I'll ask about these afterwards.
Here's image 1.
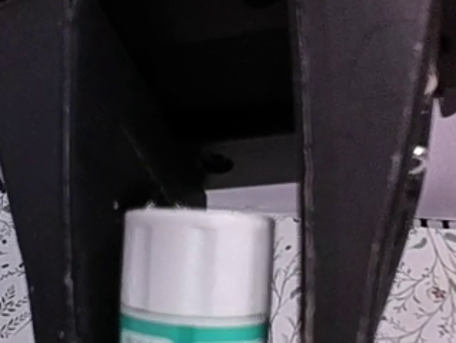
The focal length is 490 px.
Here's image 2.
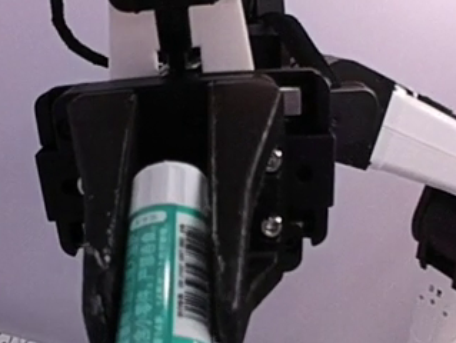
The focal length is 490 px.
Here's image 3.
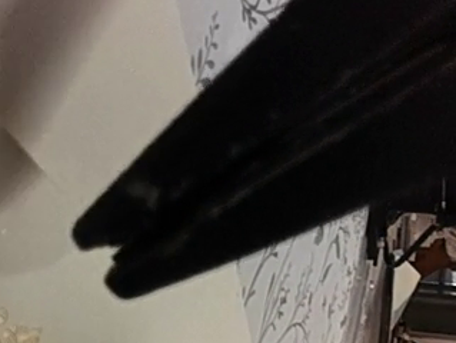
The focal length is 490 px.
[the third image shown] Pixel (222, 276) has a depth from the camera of 6 inches.
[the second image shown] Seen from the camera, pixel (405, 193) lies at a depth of 28 inches.
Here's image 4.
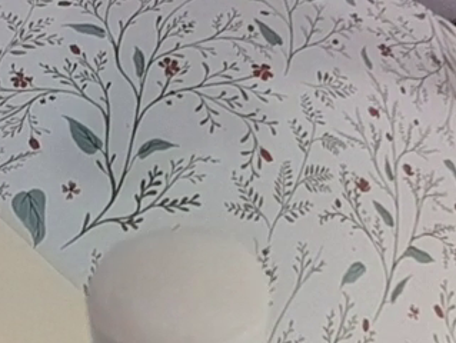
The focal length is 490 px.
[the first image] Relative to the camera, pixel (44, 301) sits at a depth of 2 inches.
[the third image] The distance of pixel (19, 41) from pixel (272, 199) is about 2 inches.
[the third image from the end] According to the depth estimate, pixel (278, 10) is 9 inches from the camera.
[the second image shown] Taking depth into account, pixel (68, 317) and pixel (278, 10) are 25 inches apart.
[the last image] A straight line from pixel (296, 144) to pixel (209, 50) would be 4 inches long.
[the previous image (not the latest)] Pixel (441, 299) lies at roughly 151 inches from the camera.
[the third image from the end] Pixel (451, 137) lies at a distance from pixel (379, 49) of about 14 inches.
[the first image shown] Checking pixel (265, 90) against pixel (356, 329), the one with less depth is pixel (356, 329).
